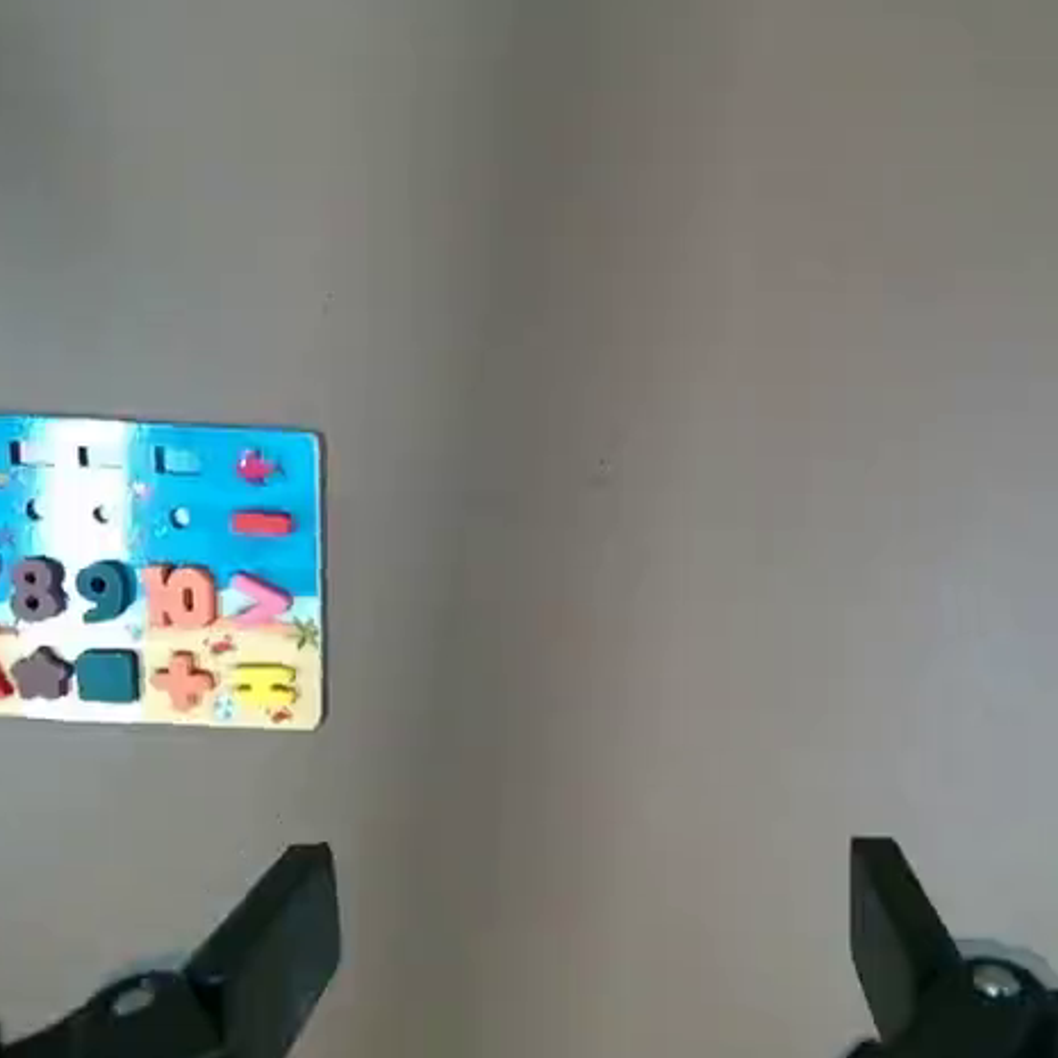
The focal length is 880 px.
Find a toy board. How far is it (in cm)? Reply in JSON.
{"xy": [124, 572], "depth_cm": 51.4}
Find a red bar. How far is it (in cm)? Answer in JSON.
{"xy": [249, 522], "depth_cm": 50.9}
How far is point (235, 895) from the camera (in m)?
0.552
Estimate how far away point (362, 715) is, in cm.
53.2
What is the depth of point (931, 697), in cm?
52.5
